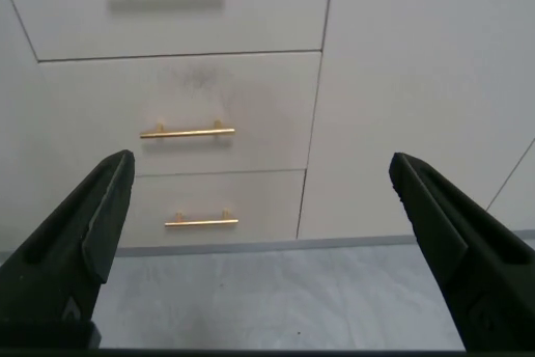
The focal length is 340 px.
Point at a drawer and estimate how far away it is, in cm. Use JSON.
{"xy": [88, 20], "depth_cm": 44.3}
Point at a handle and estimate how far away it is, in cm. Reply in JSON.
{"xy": [219, 130], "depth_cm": 55.9}
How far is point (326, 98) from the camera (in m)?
0.538
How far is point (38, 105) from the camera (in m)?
0.531
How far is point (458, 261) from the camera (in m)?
0.084
